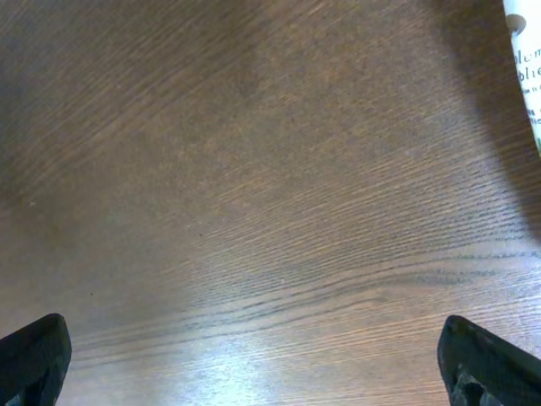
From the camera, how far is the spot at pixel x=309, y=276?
Close to 9.6 in.
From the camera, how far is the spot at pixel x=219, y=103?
Close to 8.6 in.
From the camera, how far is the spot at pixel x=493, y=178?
Close to 7.5 in.
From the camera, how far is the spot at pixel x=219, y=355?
Close to 11.7 in.
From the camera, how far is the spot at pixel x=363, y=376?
Close to 10.2 in.
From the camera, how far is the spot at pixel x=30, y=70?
Close to 9.9 in.
